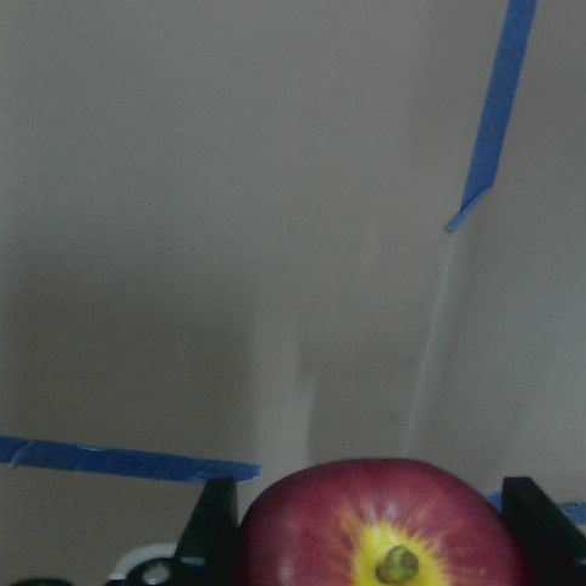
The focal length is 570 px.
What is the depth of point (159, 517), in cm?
20.5
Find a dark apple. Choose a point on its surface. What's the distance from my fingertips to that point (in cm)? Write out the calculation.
Where the fingertips would meet: pixel (368, 498), depth: about 16.0 cm
Dark apple: pixel (374, 521), depth: about 14.1 cm
Ahead = object depth - fingertip depth = 14.1 - 16.0 = -1.9 cm
Right of the fingertips: about 0.0 cm
Down from the fingertips: about -0.1 cm
Total distance = sqrt(ahead^2 + right^2 + down^2) = sqrt((-1.9)^2 + 0.0^2 + (-0.1)^2) = 1.9 cm
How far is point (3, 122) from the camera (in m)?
0.18
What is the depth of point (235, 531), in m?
0.14
